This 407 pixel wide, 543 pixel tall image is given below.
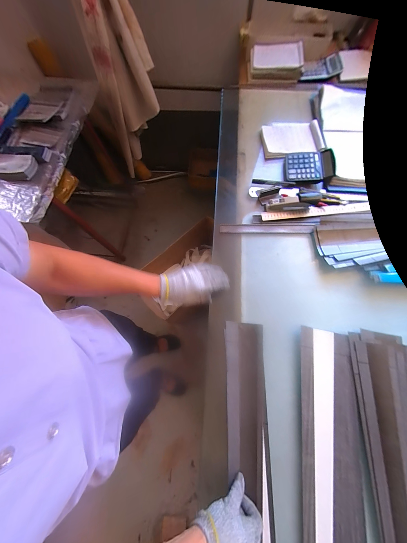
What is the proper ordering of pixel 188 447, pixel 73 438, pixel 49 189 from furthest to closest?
pixel 188 447 → pixel 49 189 → pixel 73 438

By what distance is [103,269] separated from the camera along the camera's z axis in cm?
37.3

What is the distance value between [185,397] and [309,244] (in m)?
1.219

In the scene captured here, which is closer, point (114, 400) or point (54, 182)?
point (114, 400)

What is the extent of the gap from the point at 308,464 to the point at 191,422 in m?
0.964

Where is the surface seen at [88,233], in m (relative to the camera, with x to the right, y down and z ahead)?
(-0.639, -0.211, 0.995)

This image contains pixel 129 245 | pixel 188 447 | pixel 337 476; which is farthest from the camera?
pixel 129 245

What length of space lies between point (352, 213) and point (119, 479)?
1.670 metres

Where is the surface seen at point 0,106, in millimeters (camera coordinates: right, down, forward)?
(-965, -784, 853)

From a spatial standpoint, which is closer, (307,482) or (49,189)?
(307,482)

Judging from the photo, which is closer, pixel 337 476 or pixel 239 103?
pixel 337 476

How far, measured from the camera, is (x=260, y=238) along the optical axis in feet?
1.833

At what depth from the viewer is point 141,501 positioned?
90.9 cm

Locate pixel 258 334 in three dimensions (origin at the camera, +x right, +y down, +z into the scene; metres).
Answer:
(0.143, 0.165, 0.468)

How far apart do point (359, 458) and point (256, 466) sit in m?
0.219

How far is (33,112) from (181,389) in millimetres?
1569

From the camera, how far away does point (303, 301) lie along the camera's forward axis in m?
0.503

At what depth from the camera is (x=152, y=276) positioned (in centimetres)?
41.8

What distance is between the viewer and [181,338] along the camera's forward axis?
46.02 inches

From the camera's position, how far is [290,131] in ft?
2.360

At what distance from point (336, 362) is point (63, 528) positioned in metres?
1.425

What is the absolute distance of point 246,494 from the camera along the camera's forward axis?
366 mm

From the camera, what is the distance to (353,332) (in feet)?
1.511
